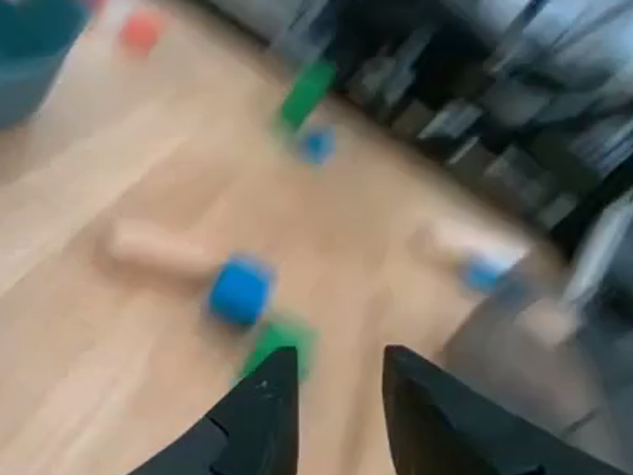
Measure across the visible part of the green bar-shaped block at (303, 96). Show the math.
True size ≈ 7.1 cm
Opposite edges: (283, 124), (328, 64)
Size in the image = √((328 − 283)² + (124 − 64)²) = 75 px
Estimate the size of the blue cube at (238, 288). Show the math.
True size ≈ 3.2 cm
Opposite edges: (216, 278), (267, 303)
Size in the image = √((267 − 216)² + (303 − 278)²) = 57 px
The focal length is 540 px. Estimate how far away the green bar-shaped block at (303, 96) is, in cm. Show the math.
Distance = focal length × true size / size in the image = 540 × 7.1 / 75 = 51.1 cm
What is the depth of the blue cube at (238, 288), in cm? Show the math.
Distance = focal length × true size / size in the image = 540 × 3.2 / 57 = 30.3 cm
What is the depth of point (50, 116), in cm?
36.2
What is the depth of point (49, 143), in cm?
34.3
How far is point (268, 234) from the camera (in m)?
0.40
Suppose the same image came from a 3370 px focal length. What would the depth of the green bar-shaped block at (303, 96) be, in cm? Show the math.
Distance = focal length × true size / size in the image = 3370 × 7.1 / 75 = 319.0 cm
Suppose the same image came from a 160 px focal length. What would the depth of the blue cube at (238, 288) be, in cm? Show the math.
Distance = focal length × true size / size in the image = 160 × 3.2 / 57 = 9.0 cm
